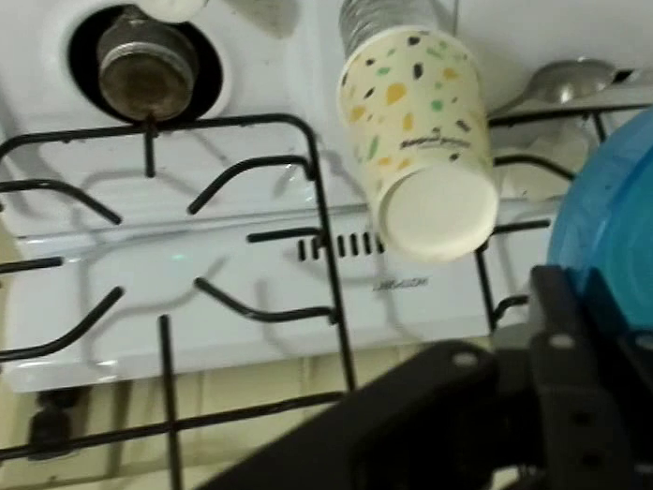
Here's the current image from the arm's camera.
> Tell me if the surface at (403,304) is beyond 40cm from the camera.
yes
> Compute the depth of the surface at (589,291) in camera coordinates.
14.4cm
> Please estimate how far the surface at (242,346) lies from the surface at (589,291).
43.3cm
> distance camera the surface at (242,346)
55.4cm
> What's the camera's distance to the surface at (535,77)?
49.0cm
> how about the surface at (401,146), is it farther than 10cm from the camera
yes
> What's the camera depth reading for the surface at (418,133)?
31.2cm
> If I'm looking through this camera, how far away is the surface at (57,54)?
50.2cm
